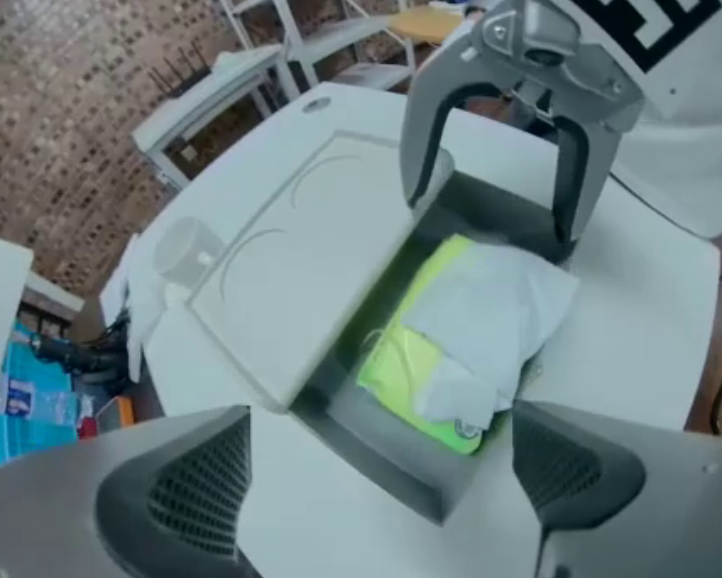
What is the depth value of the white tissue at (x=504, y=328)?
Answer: Its depth is about 128 millimetres.
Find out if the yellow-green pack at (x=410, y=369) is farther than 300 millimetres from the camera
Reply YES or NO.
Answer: NO
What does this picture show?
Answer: A wide-angle view of a white table with an open grey box holding a bright yellow-green item and a white sheet, with a second gripper reaching over it and the camera's own gripper fingers at the bottom.
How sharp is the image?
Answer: The image is somewhat soft and blurry, without much fine detail.
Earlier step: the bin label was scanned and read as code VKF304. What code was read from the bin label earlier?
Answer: The code read from the bin label was VKF304.
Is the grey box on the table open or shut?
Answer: The grey box is open, so its contents can be seen.
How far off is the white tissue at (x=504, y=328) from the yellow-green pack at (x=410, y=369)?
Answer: Somewhere around 61 millimetres.
